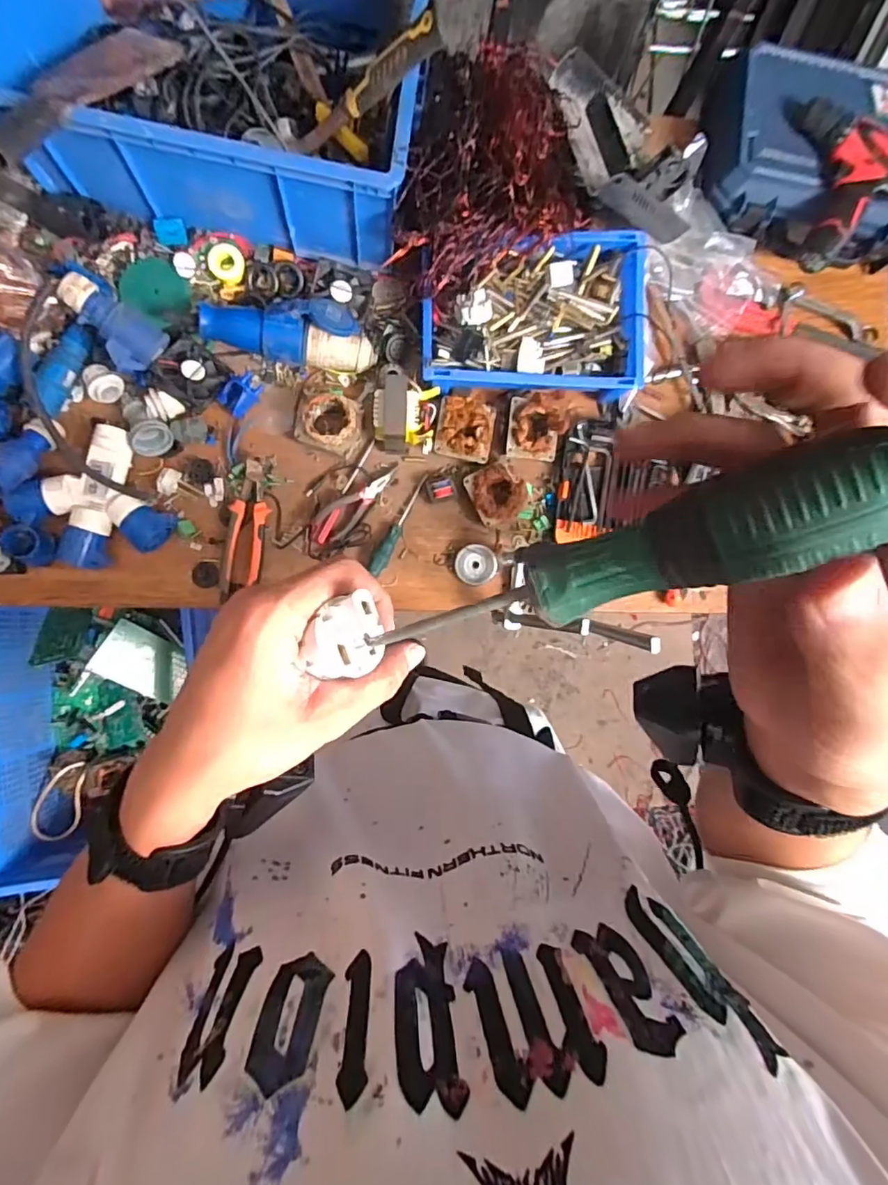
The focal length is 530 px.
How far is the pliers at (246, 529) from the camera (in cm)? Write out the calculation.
Edge pixels: (247, 458), (229, 597)
Physical size across the view ≈ 19.9 cm
Size in pixels = √((247 − 229)² + (597 − 458)²) = 140 px
Depth = focal length × physical size ÷ size in pixels = 530 × 19.9 ÷ 140 = 75.3 cm
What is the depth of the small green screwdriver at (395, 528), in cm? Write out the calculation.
Edge pixels: (426, 479), (370, 573)
Physical size across the view ≈ 16.5 cm
Size in pixels = √((426 − 370)² + (573 − 479)²) = 109 px
Depth = focal length × physical size ÷ size in pixels = 530 × 16.5 ÷ 109 = 80.2 cm
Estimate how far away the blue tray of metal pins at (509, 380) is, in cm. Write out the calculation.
Edge pixels: (421, 317), (647, 317)
Physical size across the view ≈ 32.1 cm
Size in pixels = 647 − 421 = 226 px
Depth = focal length × physical size ÷ size in pixels = 530 × 32.1 ÷ 226 = 75.3 cm
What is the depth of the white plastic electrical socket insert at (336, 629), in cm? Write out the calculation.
Edge pixels: (355, 590), (355, 679)
Physical size across the view ≈ 3.9 cm
Size in pixels = 679 − 590 = 89 px
Depth = focal length × physical size ÷ size in pixels = 530 × 3.9 ÷ 89 = 23.2 cm
